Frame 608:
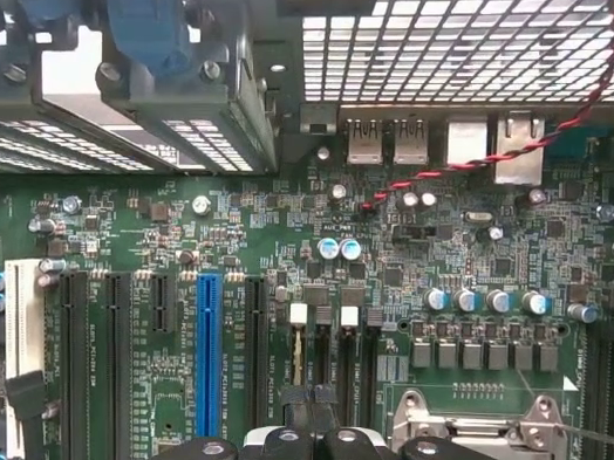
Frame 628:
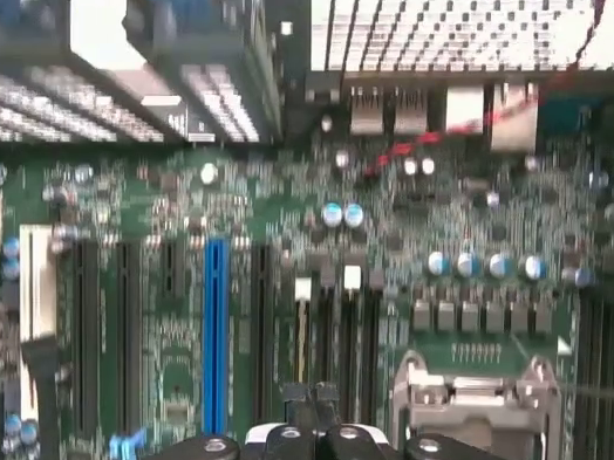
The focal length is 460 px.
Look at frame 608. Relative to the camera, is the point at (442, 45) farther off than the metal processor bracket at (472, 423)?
No.

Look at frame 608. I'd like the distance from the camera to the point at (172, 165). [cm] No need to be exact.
Close to 18 cm.

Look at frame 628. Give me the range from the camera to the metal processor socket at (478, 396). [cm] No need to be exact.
Somewhere near 20 cm.

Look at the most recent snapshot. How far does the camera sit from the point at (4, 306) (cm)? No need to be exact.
That's 21 cm.

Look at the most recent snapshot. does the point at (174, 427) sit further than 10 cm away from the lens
Yes.

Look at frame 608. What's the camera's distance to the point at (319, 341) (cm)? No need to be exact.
I'd say 20 cm.

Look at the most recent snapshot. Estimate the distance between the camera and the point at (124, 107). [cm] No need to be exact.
Around 15 cm.

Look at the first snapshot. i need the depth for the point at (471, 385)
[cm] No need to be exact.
Estimated at 20 cm.

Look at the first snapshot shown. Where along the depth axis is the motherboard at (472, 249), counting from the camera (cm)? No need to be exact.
Looks like 20 cm.

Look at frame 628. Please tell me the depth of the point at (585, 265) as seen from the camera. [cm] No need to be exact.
Somewhere near 21 cm.

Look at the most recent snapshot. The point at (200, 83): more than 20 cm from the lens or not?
No.

